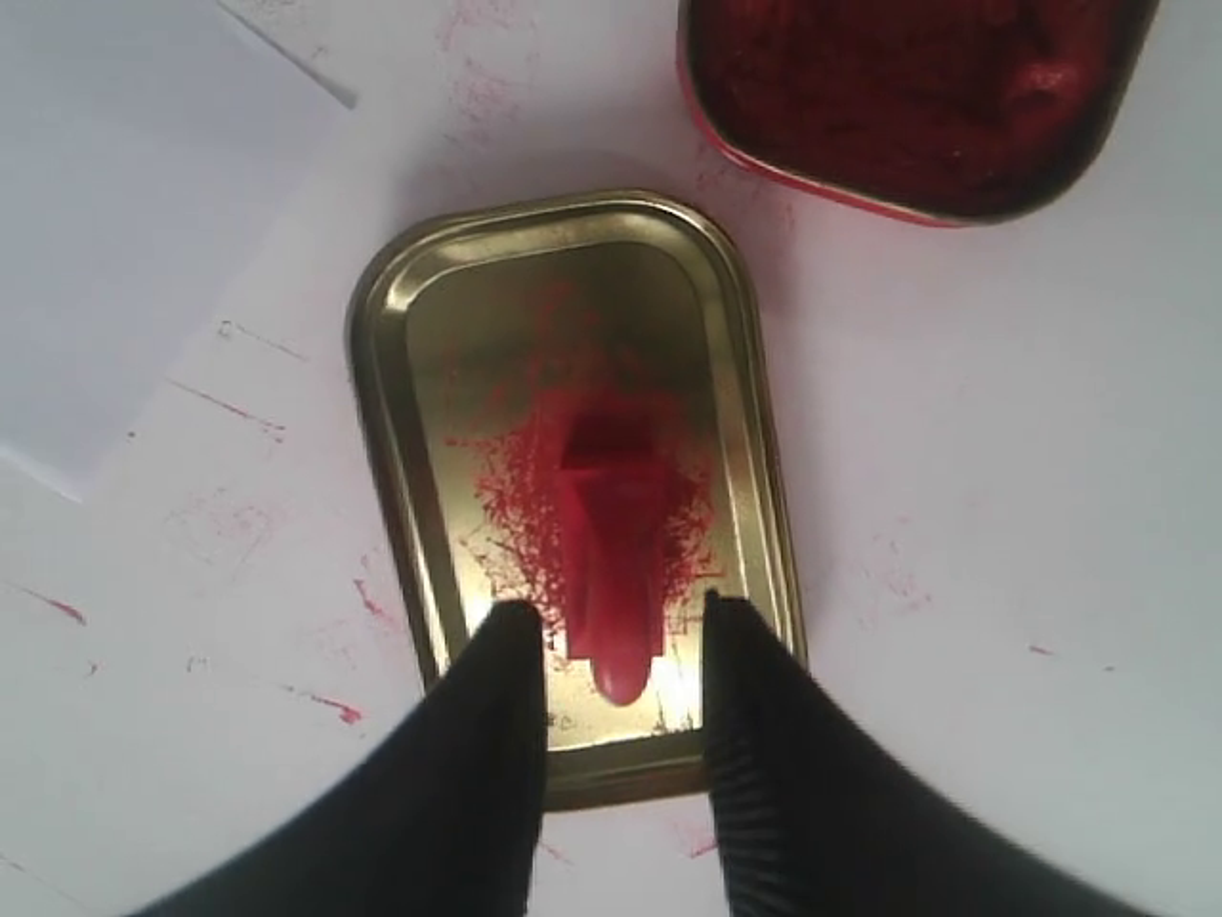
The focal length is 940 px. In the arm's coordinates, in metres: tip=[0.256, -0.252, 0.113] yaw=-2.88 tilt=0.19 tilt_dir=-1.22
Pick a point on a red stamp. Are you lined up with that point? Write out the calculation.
Red stamp: at (615, 553)
Where the gripper would land: (621, 521)
Error right in the picture ≈ -0.001 m
Error up in the picture ≈ -0.005 m
Picture right, in the arm's axes = (cos(yaw), sin(yaw)) = (cos(-2.88), sin(-2.88)) = (-0.966, -0.259)
Picture up, in the arm's axes = (-sin(yaw), cos(yaw)) = (0.259, -0.966)
Move = error right × picture right + error up × picture up = -0.001 × (-0.966, -0.259) + (-0.005) × (0.259, -0.966) = (0.000, 0.005) m
Target = tip + move = (0.256, -0.252) + (0.000, 0.005) = (0.256, -0.247) m
Length of the move = √(0.000² + 0.005²) = 0.005 m
Lined up (within 0.02 m)? 0.005 < 0.02, so yes
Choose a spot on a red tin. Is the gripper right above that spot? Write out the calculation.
Red tin: at (898, 94)
Where the gripper would land: (621, 521)
Error right in the picture ≈ 0.052 m
Error up in the picture ≈ 0.082 m
Picture right, in the arm's axes = (cos(yaw), sin(yaw)) = (cos(-2.88), sin(-2.88)) = (-0.966, -0.259)
Picture up, in the arm's axes = (-sin(yaw), cos(yaw)) = (0.259, -0.966)
Move = error right × picture right + error up × picture up = 0.052 × (-0.966, -0.259) + 0.082 × (0.259, -0.966) = (-0.029, -0.093) m
Target = tip + move = (0.256, -0.252) + (-0.029, -0.093) = (0.227, -0.345) m
Length of the move = √((-0.029)² + (-0.093)²) = 0.097 m
Lined up (within 0.02 m)? 0.097 ≥ 0.02, so no
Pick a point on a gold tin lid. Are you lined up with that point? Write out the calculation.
Gold tin lid: at (382, 383)
Where the gripper would land: (621, 521)
Error right in the picture ≈ -0.052 m
Error up in the picture ≈ 0.024 m
Picture right, in the arm's axes = (cos(yaw), sin(yaw)) = (cos(-2.88), sin(-2.88)) = (-0.966, -0.259)
Picture up, in the arm's axes = (-sin(yaw), cos(yaw)) = (0.259, -0.966)
Move = error right × picture right + error up × picture up = -0.052 × (-0.966, -0.259) + 0.024 × (0.259, -0.966) = (0.056, -0.010) m
Target = tip + move = (0.256, -0.252) + (0.056, -0.010) = (0.312, -0.262) m
Length of the move = √(0.056² + (-0.010)²) = 0.057 m
Lined up (within 0.02 m)? 0.057 ≥ 0.02, so no
